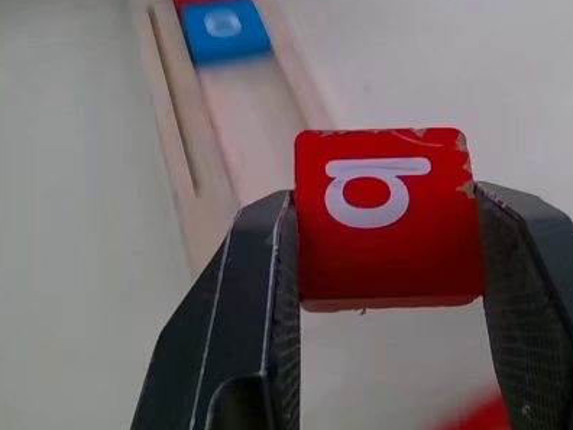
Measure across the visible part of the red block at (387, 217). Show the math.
Physical size ≈ 3.2 cm
Opposite edges: (383, 131), (392, 306)
Size in the image = √((392 - 383)² + (306 - 131)²) = 175 px
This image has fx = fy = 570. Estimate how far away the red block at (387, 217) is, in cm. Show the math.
Distance = focal length × physical size / size in the image = 570 × 3.2 / 175 = 10.4 cm
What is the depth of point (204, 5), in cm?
24.1
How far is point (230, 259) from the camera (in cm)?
7.3
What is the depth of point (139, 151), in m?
0.200
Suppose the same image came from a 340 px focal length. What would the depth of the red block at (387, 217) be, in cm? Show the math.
Distance = focal length × physical size / size in the image = 340 × 3.2 / 175 = 6.2 cm
